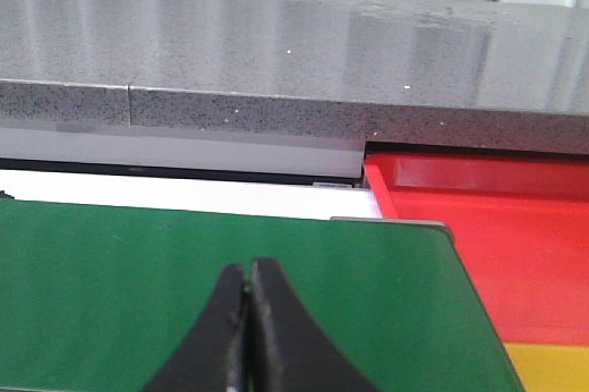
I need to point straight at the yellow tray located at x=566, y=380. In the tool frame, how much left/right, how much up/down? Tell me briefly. Move 18.3 cm to the right and 16.8 cm down.
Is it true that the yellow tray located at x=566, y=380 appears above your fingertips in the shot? No.
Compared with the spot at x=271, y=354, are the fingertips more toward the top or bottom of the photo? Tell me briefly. The fingertips are nearer the top of the photo than the spot at x=271, y=354.
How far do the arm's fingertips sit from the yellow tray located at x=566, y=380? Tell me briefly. Around 29.7 cm to the yellow tray.
